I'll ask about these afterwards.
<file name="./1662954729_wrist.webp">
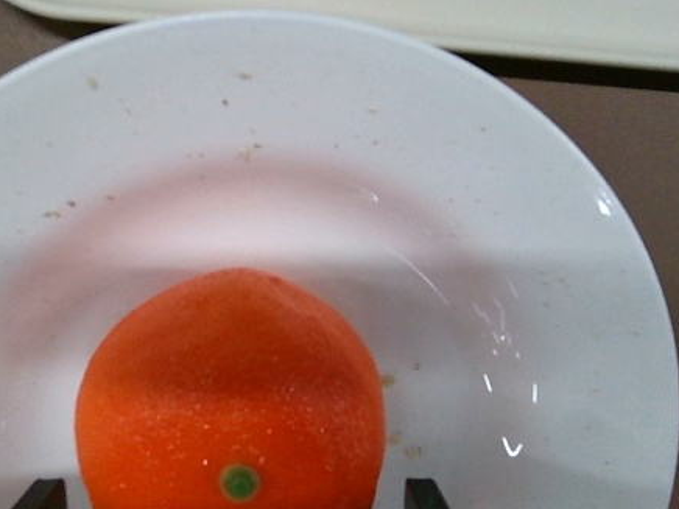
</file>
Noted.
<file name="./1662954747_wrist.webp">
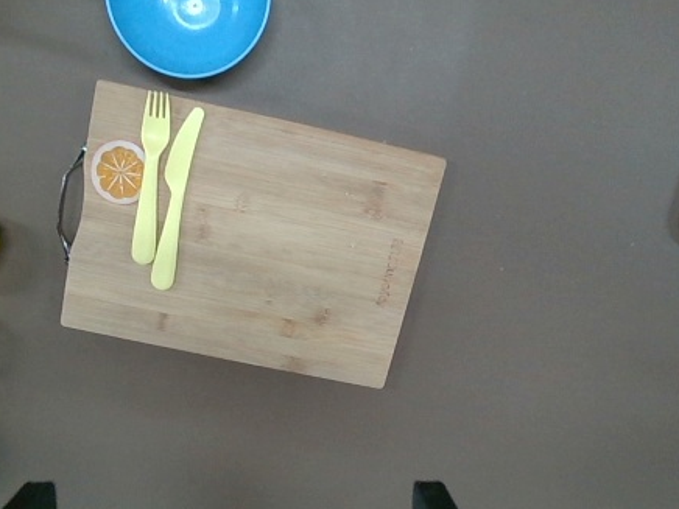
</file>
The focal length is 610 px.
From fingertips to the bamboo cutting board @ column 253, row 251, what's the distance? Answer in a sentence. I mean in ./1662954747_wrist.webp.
It measures 0.420 m.
